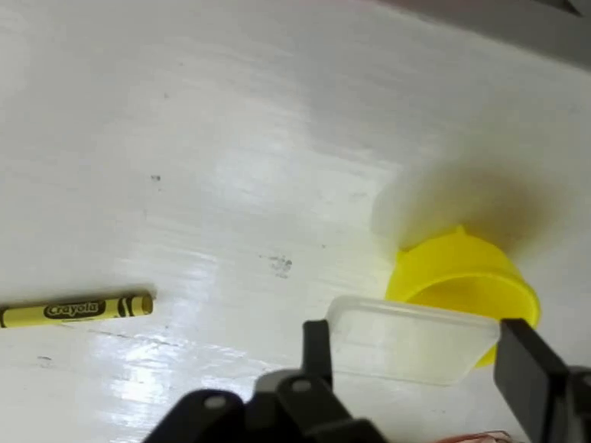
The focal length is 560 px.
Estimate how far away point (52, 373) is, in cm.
29.3
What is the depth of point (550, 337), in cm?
27.5
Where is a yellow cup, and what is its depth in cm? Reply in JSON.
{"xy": [455, 273], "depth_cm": 19.7}
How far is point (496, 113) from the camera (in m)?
0.19
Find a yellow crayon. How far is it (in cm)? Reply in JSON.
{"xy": [7, 318], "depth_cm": 25.1}
